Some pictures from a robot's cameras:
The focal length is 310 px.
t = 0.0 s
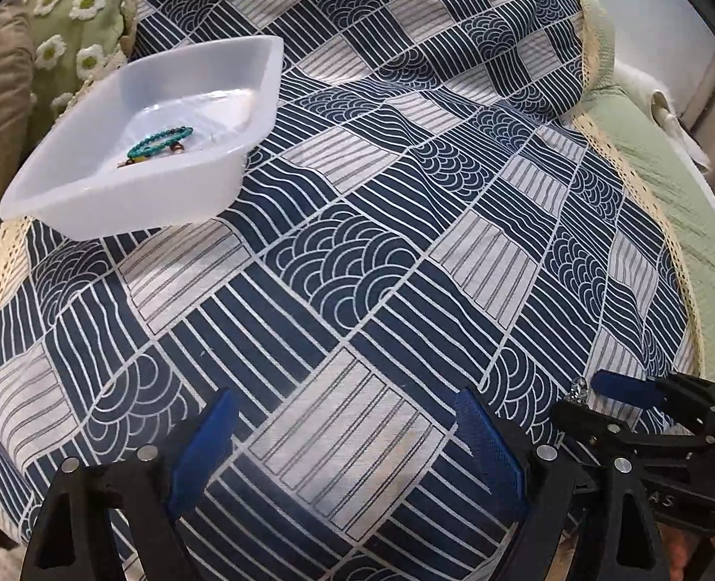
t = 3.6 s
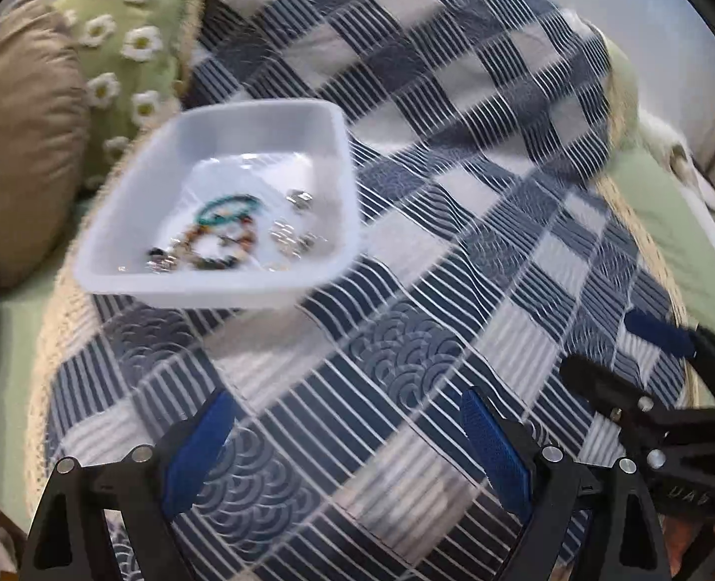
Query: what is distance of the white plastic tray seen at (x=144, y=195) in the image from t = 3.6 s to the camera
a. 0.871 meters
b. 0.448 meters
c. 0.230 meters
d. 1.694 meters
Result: c
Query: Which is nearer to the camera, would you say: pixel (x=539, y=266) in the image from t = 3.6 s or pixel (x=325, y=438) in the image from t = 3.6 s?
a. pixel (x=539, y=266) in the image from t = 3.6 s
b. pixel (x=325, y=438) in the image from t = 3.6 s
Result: b
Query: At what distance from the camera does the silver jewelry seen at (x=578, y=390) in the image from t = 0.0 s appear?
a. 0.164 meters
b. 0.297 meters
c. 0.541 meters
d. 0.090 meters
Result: a
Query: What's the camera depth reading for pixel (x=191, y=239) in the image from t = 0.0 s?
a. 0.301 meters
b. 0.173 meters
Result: b
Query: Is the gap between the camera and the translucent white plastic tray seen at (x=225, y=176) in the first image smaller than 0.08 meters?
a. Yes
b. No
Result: b
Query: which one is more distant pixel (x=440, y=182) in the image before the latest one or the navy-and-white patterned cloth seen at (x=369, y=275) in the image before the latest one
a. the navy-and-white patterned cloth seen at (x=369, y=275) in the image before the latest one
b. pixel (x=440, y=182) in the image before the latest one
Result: b
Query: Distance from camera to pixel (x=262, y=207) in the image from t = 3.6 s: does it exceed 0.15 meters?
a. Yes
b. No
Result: a
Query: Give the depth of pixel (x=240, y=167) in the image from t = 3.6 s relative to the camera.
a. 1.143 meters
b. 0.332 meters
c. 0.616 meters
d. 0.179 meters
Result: b
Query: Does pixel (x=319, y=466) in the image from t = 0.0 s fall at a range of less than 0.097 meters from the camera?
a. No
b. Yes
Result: a
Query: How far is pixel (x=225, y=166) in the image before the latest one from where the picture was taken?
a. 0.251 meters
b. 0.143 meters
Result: b
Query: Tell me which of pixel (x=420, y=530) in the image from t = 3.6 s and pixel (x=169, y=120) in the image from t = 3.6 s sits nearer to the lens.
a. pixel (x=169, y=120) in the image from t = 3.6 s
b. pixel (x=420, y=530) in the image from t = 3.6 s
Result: b
